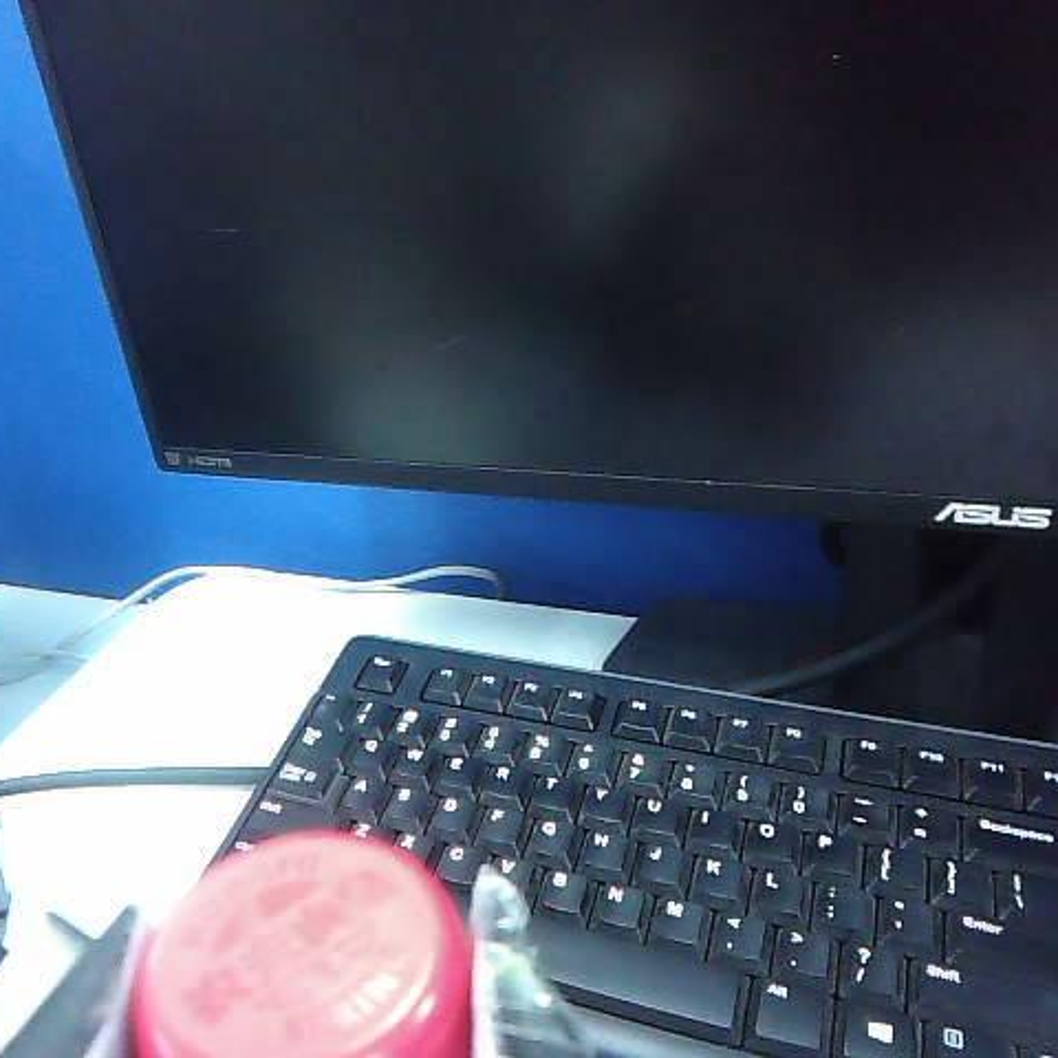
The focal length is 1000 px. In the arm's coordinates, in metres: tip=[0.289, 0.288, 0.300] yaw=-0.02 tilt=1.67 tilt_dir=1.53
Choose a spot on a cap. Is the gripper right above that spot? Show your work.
Cap: at (300, 944)
Going straight down, the gripper lands at: (312, 920)
Gap right in the image ≈ -0.001 m
Gap up in the image ≈ -0.003 m
Image right, in the arm's axes = (cos(yaw), sin(yaw)) = (cos(-0.02), sin(-0.02)) = (1.000, -0.020)
Image up, in the arm's axes = (-sin(yaw), cos(yaw)) = (0.020, 1.000)
Move = gap right · image right + gap up · image up = -0.001 · (1.000, -0.020) + (-0.003) · (0.020, 1.000) = (-0.001, -0.003) m
Target = tip + move = (0.289, 0.288) + (-0.001, -0.003) = (0.288, 0.285) m
Distance to move = √((-0.001)² + (-0.003)²) = 0.003 m
Lined up (within 0.02 m)? 0.003 < 0.02, so yes
